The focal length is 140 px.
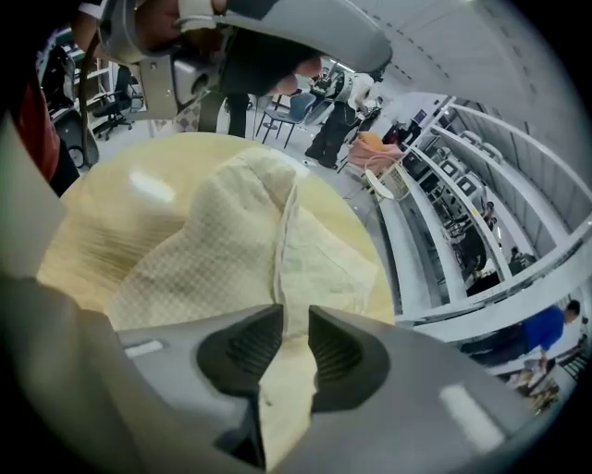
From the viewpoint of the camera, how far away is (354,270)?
192 mm

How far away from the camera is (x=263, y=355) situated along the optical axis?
0.079 m

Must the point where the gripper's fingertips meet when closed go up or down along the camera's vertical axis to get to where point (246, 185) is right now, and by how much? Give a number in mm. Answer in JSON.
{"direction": "up", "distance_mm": 111}

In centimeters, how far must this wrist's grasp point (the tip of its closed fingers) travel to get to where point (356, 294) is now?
11.8

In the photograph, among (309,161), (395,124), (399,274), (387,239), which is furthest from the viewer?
(395,124)

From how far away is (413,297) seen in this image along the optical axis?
110.5cm

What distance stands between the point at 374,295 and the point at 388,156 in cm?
228.2

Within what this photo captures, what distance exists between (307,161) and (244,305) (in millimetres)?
2252

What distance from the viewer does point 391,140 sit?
3.454 meters

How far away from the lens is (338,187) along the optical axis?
1924 mm

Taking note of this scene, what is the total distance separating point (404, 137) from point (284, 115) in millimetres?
4203

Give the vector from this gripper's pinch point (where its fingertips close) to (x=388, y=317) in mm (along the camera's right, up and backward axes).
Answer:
(158, -82, -80)

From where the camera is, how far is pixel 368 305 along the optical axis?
18.1cm

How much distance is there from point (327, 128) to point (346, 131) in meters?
0.284

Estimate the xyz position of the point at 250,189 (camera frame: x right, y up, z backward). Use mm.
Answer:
(-55, 55, -155)

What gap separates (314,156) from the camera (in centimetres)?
211.0

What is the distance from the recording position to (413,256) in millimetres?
1435

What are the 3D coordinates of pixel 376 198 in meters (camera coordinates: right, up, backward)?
(1.429, 0.668, -2.262)

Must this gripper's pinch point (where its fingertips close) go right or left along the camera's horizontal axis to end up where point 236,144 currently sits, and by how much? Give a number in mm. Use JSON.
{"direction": "left", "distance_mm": 123}

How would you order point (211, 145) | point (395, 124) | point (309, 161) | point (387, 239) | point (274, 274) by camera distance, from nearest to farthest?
point (274, 274)
point (211, 145)
point (387, 239)
point (309, 161)
point (395, 124)

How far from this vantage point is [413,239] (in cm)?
164.7

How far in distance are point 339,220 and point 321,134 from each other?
225.0 cm

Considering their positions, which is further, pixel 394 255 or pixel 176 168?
pixel 394 255

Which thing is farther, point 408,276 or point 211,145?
point 408,276

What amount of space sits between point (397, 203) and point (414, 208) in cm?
50.1

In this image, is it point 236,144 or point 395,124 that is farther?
point 395,124

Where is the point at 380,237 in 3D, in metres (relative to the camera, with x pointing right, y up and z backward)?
(1.110, -0.024, -1.674)
